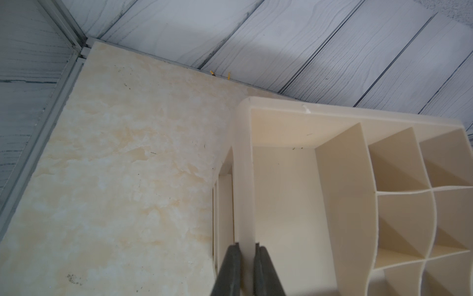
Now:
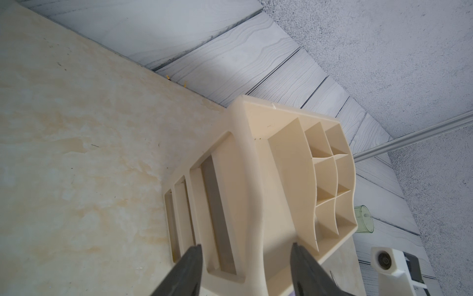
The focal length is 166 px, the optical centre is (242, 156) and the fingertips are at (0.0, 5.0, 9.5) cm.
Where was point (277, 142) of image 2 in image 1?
[325, 156]
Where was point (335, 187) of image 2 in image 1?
[427, 242]
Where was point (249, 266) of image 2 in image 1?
out of view
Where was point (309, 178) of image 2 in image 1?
[366, 224]
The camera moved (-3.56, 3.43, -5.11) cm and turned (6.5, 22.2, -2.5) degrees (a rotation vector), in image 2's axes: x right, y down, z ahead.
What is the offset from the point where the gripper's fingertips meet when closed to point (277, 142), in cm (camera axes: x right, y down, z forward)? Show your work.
Match in image 1: (325, 156)
Lens distortion: small
Without the rotation = (325, 156) rotated by (-6.5, -22.2, 2.5) degrees = (254, 176)
Disparity in y = 176 − 142 = 34 px
Pixels from centre = 176 − 156 = 20 px
Depth = (focal length × move down − pixels from centre × move ahead) / disparity = (166 × 3.43 − 20 × (-5.11)) / 34 = (569.38 − (-102.2)) / 34 = 671.58 / 34 = 19.8 cm
Right of the camera ≈ 4.2 cm
Down from the camera ≈ -1.5 cm
From the fingertips = (right, down, depth) − fingertips = (4.2, -1.5, 19.8) − (0.0, 5.0, 9.5) = (4.2, -6.5, 10.3) cm
If I closed now, would that point be between the fingertips? no
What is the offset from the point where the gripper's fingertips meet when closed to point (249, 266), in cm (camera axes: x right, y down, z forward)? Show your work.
Match in image 1: out of view, so can't triangulate
Estimated depth ≈ 12.2 cm
Right of the camera ≈ 0.5 cm
Down from the camera ≈ 7.5 cm
From the fingertips = (right, down, depth) − fingertips = (0.5, 7.5, 12.2) − (0.0, 5.0, 9.5) = (0.5, 2.5, 2.7) cm
If I closed now, would that point be between the fingertips? no
